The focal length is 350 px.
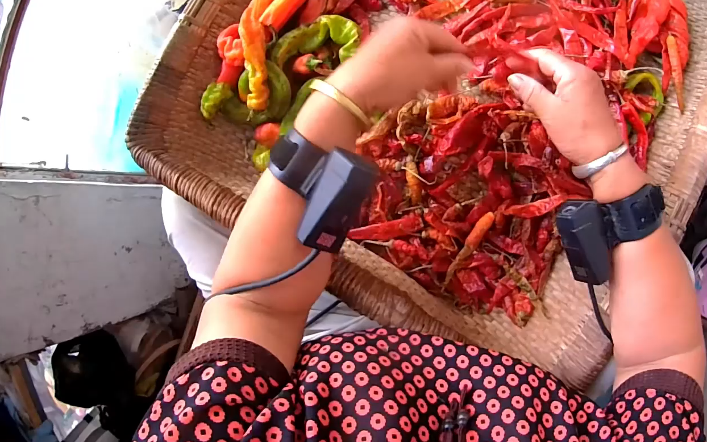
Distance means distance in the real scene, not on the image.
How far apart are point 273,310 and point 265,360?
0.054 meters

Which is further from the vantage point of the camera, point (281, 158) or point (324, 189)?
point (281, 158)

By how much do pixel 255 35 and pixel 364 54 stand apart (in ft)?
0.525

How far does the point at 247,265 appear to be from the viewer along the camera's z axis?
0.257 m

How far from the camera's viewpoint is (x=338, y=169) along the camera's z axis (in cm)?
21.3

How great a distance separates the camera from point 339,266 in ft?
1.078

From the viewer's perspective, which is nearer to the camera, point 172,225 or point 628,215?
point 628,215

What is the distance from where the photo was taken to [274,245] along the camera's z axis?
252mm

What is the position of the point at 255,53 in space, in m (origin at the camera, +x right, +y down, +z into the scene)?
(-0.102, -0.164, 0.311)

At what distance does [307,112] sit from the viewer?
241 mm

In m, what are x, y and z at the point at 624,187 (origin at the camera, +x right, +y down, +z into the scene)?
(0.197, -0.021, 0.199)

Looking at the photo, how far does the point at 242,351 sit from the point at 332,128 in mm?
167

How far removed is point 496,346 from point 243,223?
29.5 centimetres

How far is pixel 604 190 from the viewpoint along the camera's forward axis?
212 millimetres

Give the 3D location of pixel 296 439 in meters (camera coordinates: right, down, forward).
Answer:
(-0.039, 0.133, 0.182)

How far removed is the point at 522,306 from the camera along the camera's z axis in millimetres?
338

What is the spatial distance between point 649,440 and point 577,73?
0.289 metres

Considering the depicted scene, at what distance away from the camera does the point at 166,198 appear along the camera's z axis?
1.270 feet

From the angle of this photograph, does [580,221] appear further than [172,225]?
No

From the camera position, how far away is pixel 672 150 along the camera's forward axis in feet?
0.826

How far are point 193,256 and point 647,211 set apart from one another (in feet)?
1.502
